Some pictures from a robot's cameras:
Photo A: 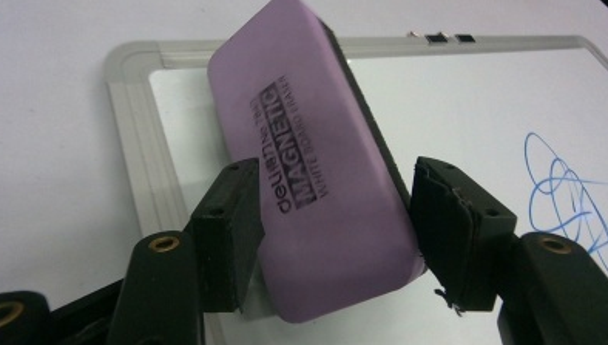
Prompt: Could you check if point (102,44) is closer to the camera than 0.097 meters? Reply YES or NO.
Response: NO

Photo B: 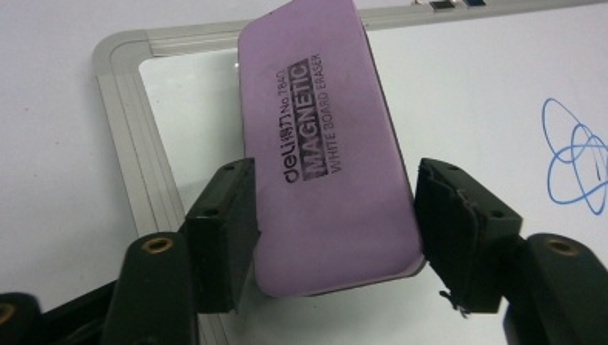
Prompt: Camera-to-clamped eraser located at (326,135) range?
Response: The camera is 0.103 meters from the clamped eraser located at (326,135).

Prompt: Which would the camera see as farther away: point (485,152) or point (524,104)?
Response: Point (524,104) sits farther back.

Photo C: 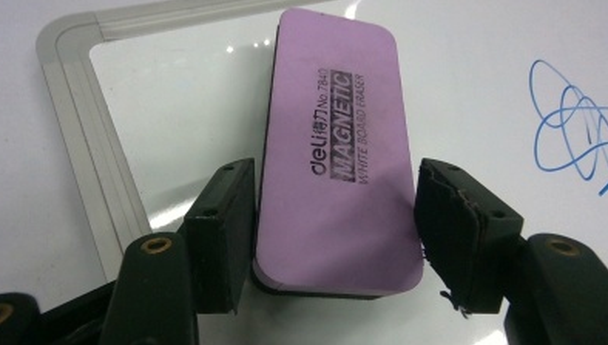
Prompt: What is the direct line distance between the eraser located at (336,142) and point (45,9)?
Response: Just about 0.158 meters.

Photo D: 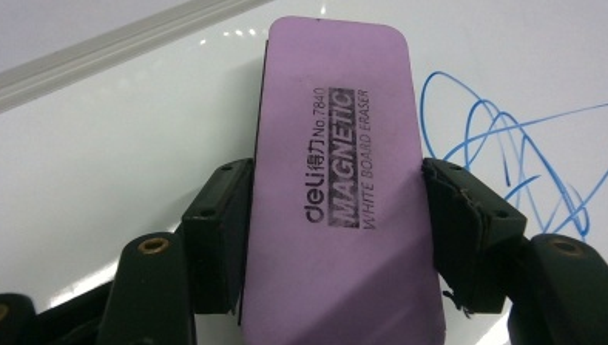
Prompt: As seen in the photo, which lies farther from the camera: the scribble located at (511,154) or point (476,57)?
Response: That's point (476,57).

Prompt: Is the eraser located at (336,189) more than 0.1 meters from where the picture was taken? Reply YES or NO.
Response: NO

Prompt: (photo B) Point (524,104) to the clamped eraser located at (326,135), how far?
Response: The distance is about 0.169 meters.

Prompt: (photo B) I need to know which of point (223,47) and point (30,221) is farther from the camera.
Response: I'd go with point (223,47).

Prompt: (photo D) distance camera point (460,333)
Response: Approximately 0.107 meters.

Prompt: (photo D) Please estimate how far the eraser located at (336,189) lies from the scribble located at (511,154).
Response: My estimate is 0.097 meters.

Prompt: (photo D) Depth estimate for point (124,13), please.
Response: Close to 0.161 meters.

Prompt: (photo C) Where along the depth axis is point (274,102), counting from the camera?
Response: 0.104 meters or so.

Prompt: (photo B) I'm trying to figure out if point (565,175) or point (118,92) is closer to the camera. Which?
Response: That's point (118,92).

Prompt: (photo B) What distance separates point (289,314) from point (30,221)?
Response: Estimated: 0.100 meters.

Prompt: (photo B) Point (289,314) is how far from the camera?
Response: It's about 0.118 meters away.

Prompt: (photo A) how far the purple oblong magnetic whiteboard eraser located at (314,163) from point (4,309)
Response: approx 0.075 meters

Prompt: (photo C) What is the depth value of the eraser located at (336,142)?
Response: The depth is 0.103 meters.

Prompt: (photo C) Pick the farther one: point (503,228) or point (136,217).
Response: Farther: point (136,217)

